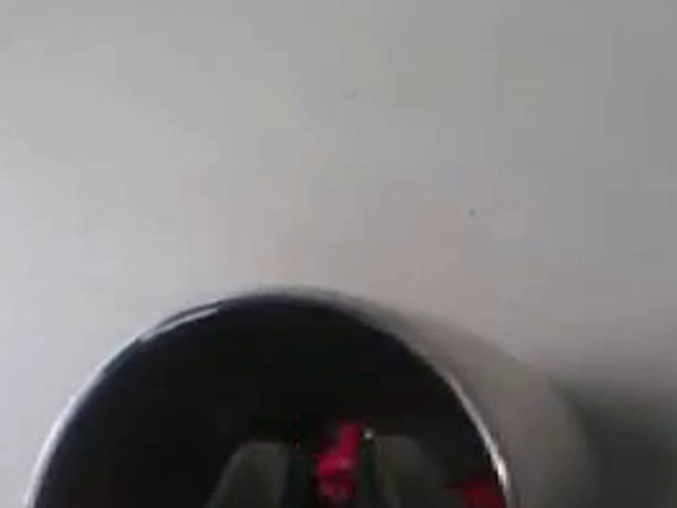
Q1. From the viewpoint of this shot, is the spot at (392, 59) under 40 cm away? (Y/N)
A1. Y

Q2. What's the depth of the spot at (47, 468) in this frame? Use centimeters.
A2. 16.6 cm

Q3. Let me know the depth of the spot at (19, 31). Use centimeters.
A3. 28.7 cm

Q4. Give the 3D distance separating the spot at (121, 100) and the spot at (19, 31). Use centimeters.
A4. 3.5 cm

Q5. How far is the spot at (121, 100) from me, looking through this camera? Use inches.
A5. 10.7 in

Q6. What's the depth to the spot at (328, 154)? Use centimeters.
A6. 25.1 cm

